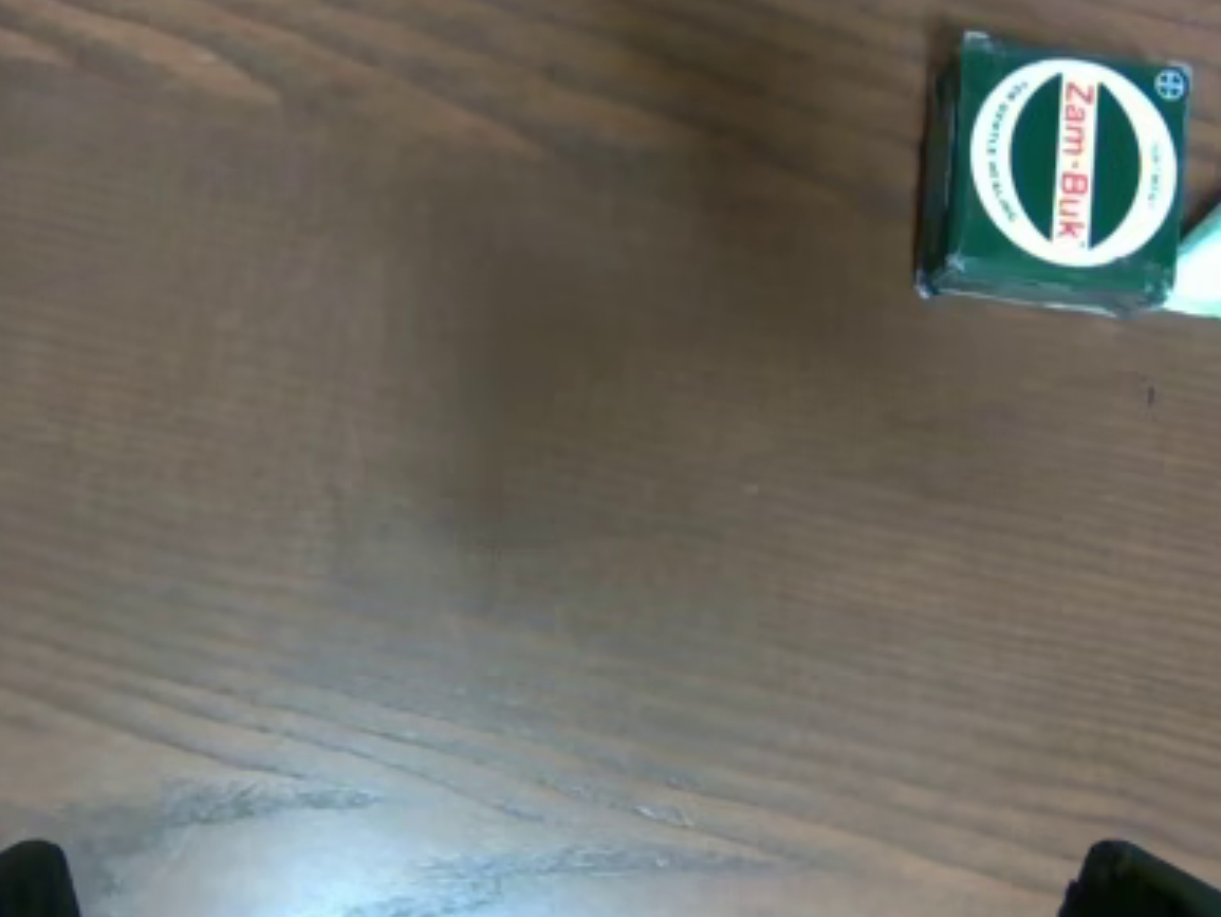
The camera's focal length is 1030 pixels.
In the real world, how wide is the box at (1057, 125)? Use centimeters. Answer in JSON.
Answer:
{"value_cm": 6.2}
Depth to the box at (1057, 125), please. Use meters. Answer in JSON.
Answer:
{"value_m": 0.262}
